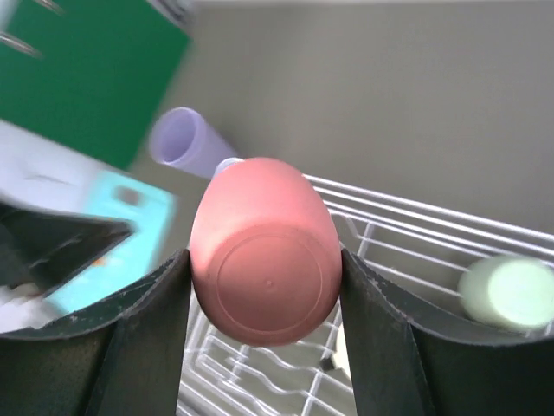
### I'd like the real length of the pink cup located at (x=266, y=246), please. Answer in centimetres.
Approx. 8.1 cm.

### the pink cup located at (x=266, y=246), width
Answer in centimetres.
Approx. 5.4 cm.

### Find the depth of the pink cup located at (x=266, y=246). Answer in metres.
Approx. 0.113 m.

